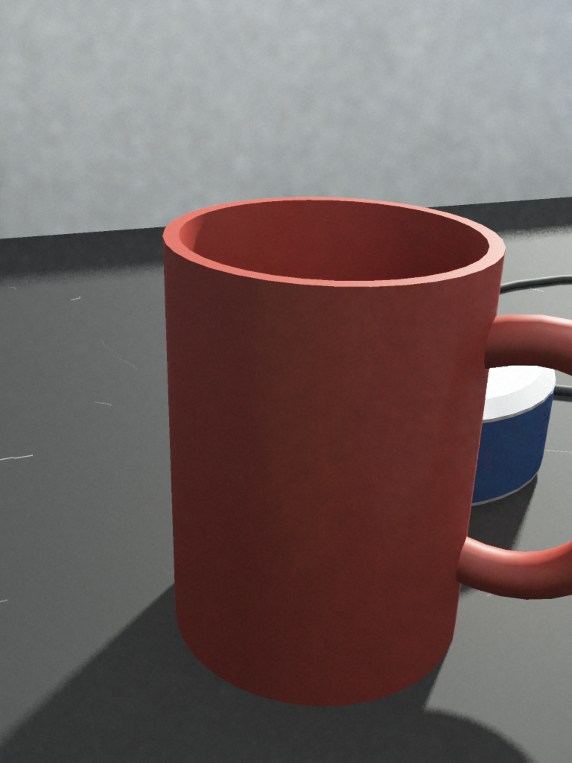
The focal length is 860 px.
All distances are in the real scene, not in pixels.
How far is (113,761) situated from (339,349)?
0.090 m

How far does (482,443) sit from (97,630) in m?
0.110

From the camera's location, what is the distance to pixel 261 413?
15.3 cm

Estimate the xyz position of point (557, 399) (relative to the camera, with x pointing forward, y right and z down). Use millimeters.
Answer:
(317, 100, 6)

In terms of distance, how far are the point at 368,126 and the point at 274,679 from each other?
1.460ft

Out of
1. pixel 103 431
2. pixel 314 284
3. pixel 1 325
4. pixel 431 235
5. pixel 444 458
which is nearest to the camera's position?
pixel 314 284

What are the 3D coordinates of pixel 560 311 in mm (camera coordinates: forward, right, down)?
(406, 129, -33)

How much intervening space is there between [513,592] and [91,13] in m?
0.407

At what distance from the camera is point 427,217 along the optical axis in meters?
0.191

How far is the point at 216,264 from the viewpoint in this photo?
0.150 meters

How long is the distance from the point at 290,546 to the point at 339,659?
0.093ft

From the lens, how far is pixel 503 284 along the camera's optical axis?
1.408ft

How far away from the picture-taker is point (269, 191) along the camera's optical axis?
54.8 centimetres

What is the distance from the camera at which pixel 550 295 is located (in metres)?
0.427

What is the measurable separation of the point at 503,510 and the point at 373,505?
0.101 metres

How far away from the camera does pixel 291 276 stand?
205 mm

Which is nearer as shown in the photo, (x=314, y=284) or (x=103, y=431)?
(x=314, y=284)

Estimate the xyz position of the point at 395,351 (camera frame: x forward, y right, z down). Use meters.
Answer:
(0.147, 0.019, -0.005)

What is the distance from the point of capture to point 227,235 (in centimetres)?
19.2

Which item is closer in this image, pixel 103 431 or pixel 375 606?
pixel 375 606

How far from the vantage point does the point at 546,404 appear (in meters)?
0.247

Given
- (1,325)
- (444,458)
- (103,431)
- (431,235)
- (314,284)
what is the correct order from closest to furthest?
(314,284)
(444,458)
(431,235)
(103,431)
(1,325)
